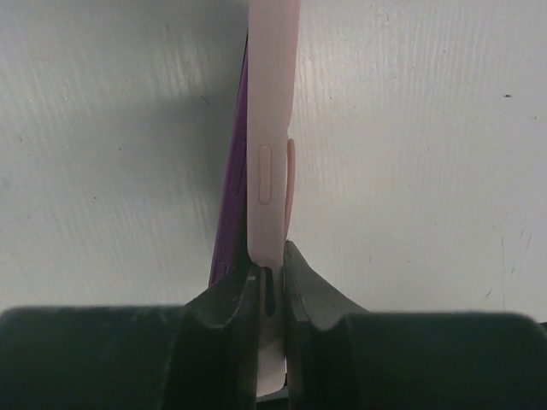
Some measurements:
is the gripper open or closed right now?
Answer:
It's closed on a thin pink item.
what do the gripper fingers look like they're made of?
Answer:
dark rubber or plastic
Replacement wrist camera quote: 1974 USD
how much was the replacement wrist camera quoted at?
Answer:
1974 USD
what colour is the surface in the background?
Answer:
off-white / light grey
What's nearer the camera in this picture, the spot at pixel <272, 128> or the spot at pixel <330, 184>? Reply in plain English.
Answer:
The spot at pixel <272, 128> is the nearer one.
